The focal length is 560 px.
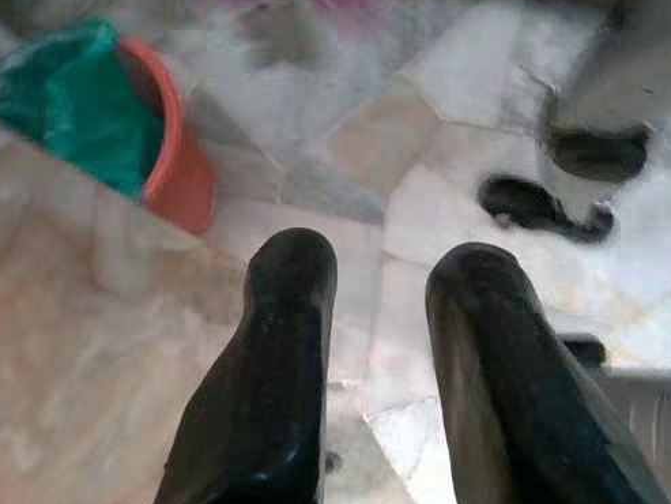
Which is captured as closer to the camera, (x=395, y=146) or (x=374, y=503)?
(x=374, y=503)

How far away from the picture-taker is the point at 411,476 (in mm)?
774

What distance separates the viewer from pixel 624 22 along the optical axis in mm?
369

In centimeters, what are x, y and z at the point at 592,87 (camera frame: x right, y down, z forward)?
(19.1, -12.2, 40.4)

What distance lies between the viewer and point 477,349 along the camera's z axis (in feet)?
0.240

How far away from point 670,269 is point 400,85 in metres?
0.491

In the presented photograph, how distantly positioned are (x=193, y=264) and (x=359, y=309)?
514mm

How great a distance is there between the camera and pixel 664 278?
0.772m

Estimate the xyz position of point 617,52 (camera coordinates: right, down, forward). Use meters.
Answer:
(0.193, -0.137, 0.371)

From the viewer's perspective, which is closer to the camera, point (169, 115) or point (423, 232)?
point (169, 115)

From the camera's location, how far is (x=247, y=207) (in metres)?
0.887

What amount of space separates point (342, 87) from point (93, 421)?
2.445ft

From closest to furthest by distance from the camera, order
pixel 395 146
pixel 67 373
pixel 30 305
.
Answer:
pixel 30 305 < pixel 67 373 < pixel 395 146

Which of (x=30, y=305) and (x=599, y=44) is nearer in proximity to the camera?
(x=30, y=305)

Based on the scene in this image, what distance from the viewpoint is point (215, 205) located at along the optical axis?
2.917 feet

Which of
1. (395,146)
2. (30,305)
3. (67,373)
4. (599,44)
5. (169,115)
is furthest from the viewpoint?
(395,146)

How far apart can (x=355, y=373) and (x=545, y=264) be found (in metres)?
0.319

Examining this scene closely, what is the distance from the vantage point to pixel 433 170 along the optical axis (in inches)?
33.75

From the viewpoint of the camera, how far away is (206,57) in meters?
0.954

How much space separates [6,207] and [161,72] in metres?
0.523

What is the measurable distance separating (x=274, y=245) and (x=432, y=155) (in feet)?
2.599

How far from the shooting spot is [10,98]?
0.697 meters

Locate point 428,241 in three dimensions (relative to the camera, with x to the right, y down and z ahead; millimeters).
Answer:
(140, -16, 835)
